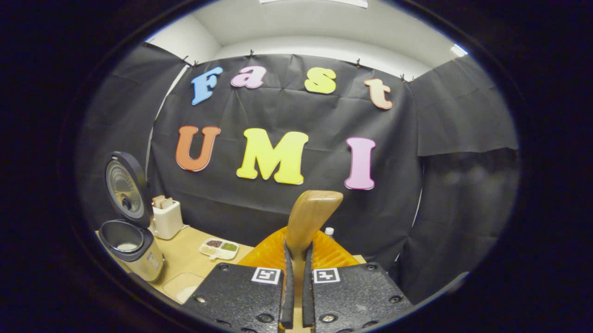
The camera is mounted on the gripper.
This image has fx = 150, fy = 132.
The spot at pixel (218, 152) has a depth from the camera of 0.728 m.
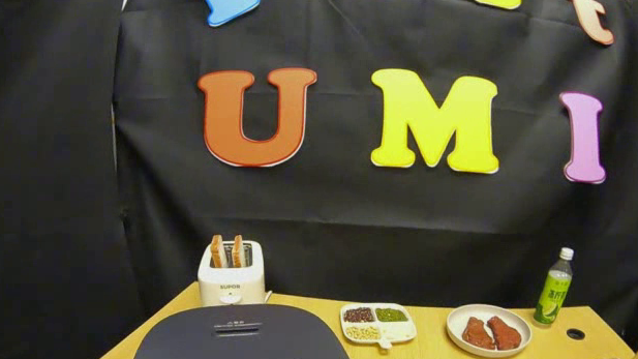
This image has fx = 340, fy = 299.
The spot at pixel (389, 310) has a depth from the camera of 0.665 m.
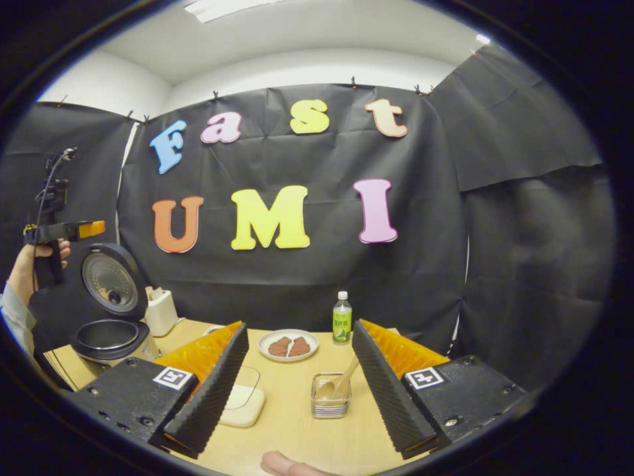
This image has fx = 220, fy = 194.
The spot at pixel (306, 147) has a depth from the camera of 0.891 m.
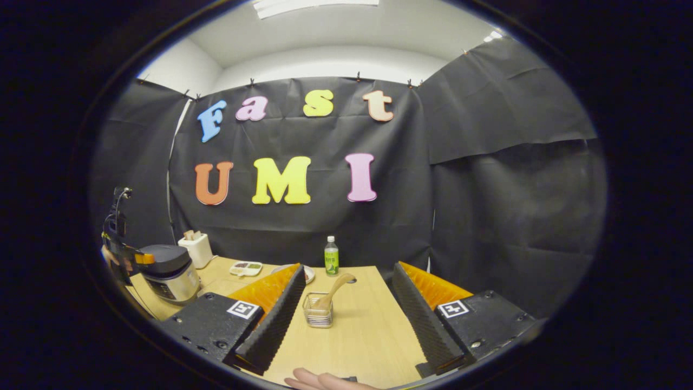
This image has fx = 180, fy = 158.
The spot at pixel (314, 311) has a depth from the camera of 0.352 m.
